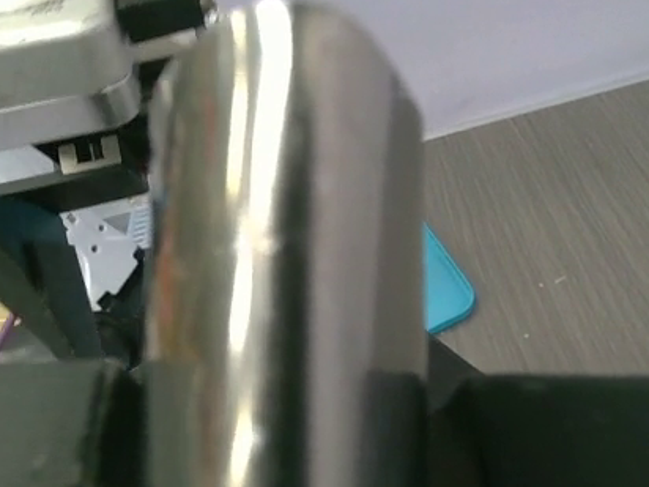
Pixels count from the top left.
How far off is pixel x=545, y=295 from whoever took this picture (millimeters)? About 556 mm
From the camera, how far is pixel x=55, y=293 (millimeters)? About 218 mm
How far from pixel x=55, y=293 is pixel x=586, y=259 (millimeters)? About 486 mm
